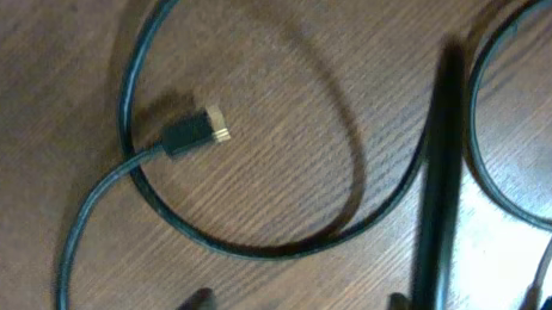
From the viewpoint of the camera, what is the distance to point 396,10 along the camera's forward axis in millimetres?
182

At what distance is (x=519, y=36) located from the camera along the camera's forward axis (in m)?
0.188

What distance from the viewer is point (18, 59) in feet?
0.578

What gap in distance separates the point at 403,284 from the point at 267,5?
0.157 m

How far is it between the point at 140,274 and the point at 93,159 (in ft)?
0.196

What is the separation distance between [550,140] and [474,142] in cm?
4.6

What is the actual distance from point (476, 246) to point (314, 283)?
9.1cm

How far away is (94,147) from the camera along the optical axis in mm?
183

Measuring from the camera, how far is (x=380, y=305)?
0.666 ft

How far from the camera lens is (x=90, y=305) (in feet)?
0.632

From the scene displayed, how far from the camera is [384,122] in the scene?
18.9 cm

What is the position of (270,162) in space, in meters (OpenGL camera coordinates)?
(-0.002, -0.004, -0.188)

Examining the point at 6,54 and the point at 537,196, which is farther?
the point at 537,196

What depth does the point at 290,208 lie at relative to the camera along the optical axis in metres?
0.192

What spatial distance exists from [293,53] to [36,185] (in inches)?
5.22

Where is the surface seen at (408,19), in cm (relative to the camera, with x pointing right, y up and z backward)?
(6.3, 6.5, -18.3)

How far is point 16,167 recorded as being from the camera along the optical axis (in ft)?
0.597

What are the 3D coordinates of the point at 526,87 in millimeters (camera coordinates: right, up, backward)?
(129, 35, -191)

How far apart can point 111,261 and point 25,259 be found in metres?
0.039
